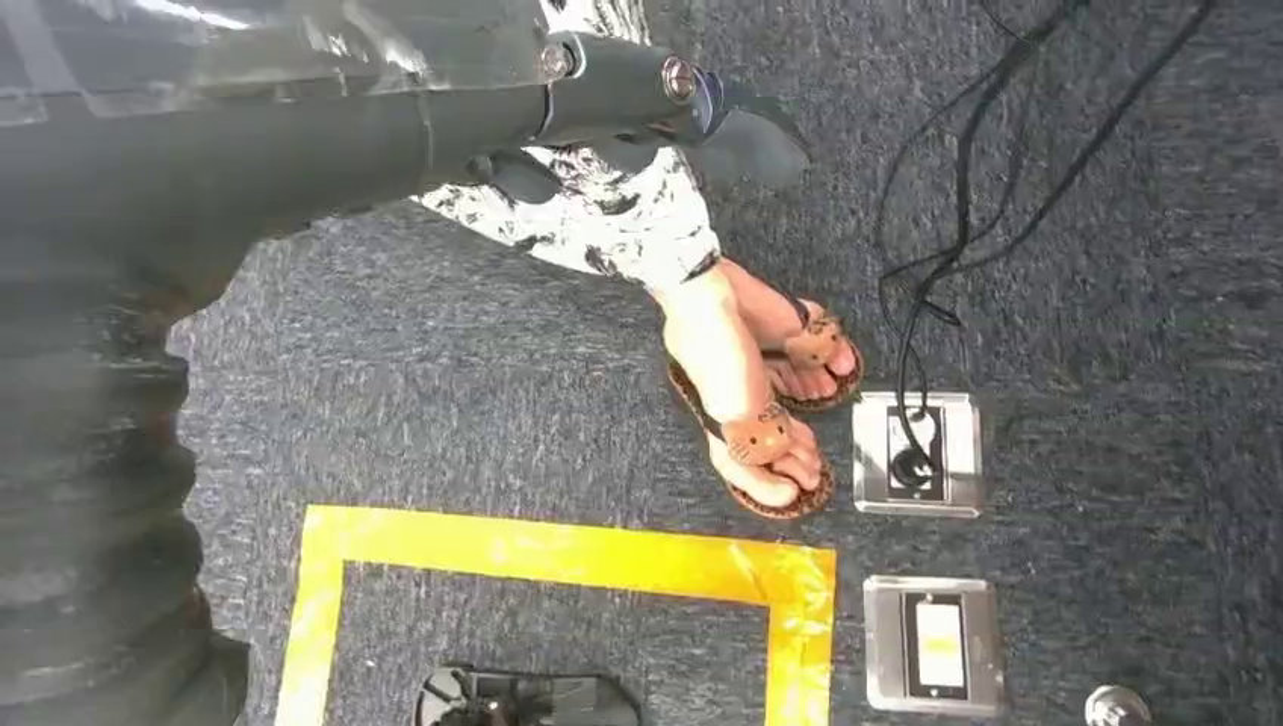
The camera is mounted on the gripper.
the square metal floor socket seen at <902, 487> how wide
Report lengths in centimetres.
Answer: Around 12.0 centimetres
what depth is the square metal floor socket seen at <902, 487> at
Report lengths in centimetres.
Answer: Around 64.9 centimetres
